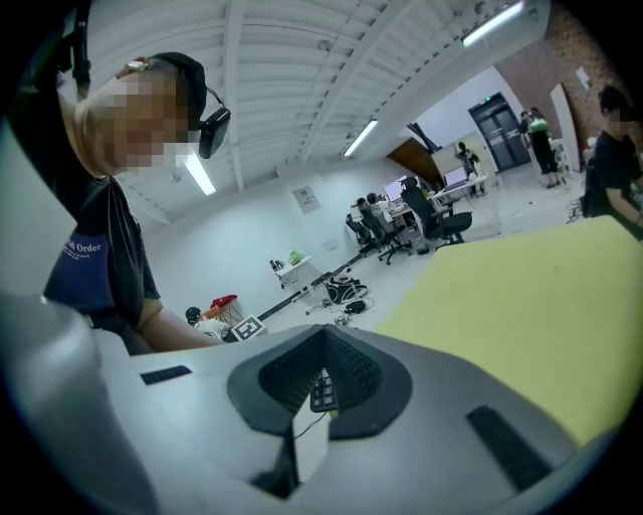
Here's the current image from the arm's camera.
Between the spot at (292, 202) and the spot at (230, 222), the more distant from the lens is the spot at (292, 202).
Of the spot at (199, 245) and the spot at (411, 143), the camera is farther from the spot at (411, 143).
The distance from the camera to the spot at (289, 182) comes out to 3.30 meters.
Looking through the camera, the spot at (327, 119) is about 2.08 meters away.
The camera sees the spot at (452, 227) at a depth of 1.27 meters.
